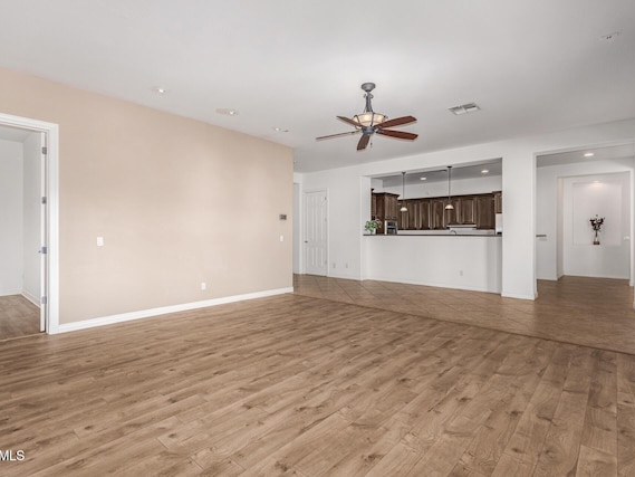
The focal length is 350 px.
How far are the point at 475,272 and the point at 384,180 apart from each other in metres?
4.42

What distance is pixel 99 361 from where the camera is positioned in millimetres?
3108

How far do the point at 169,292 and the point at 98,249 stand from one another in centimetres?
114

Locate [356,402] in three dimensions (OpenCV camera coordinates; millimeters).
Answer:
(267, 1140, 2425)

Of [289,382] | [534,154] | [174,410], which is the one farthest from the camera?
[534,154]

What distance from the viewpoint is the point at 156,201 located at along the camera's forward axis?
4.85 m

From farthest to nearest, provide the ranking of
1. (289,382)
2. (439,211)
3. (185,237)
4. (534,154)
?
1. (439,211)
2. (534,154)
3. (185,237)
4. (289,382)

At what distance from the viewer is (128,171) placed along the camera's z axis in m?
4.55

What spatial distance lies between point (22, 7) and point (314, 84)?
2677 millimetres

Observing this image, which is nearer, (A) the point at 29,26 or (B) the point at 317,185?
(A) the point at 29,26

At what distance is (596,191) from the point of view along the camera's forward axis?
914 cm

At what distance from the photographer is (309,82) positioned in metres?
3.98

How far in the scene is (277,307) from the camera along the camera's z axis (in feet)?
18.0

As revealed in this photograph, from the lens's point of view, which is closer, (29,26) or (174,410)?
(174,410)

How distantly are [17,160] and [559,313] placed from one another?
976cm

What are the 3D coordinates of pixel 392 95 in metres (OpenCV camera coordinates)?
(0.93, -1.79, 4.39)

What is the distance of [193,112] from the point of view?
4.96 meters

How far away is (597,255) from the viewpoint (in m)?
9.18

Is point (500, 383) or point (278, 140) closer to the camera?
point (500, 383)

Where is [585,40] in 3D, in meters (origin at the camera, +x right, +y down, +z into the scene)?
(2.38, -1.76, 3.20)

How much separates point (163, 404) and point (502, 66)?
14.4 ft

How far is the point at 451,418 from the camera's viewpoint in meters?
2.24

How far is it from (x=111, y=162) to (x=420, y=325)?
4.50 metres
